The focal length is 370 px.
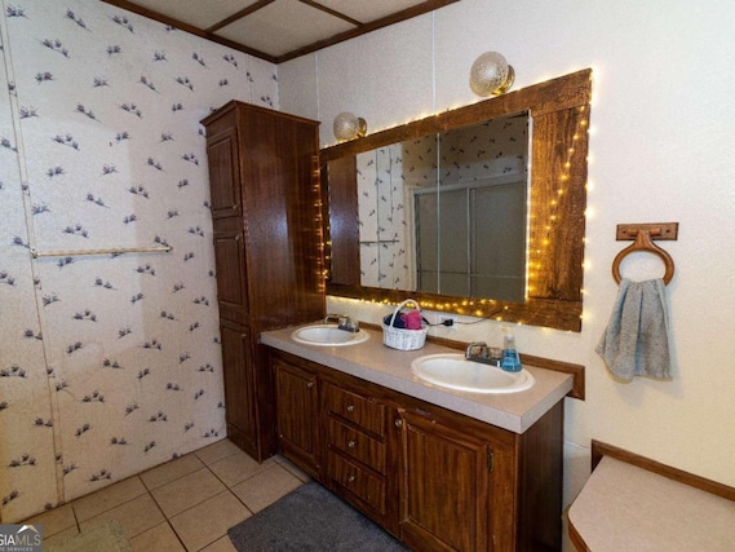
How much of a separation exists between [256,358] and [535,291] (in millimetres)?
1641

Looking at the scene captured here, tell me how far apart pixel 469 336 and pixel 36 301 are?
87.5 inches

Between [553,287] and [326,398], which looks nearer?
[553,287]

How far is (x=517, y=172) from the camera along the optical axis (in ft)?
5.32

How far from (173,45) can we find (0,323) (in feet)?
5.99

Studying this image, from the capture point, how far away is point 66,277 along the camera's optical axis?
198 centimetres

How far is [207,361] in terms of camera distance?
2.55 metres

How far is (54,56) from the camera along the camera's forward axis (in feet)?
6.23

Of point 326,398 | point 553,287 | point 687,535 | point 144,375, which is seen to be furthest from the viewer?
point 144,375

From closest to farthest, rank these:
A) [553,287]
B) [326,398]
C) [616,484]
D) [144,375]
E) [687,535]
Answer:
[687,535] < [616,484] < [553,287] < [326,398] < [144,375]

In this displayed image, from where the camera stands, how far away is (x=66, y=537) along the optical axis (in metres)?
1.81

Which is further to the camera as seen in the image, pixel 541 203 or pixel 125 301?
pixel 125 301

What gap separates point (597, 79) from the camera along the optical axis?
1.39m

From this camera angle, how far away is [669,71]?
1.24m

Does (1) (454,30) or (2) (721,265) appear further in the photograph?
(1) (454,30)

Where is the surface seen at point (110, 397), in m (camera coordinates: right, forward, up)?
(-1.49, 2.15, -0.71)

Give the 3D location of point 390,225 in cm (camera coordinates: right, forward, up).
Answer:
(14, 217, 30)

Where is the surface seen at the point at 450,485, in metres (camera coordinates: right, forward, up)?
(0.32, 1.41, -0.81)

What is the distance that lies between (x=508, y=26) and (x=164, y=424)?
9.60 feet

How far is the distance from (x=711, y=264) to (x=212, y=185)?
8.44 feet

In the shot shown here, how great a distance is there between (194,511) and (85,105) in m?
2.25

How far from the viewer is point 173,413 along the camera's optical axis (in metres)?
2.41

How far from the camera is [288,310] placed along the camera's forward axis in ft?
8.01
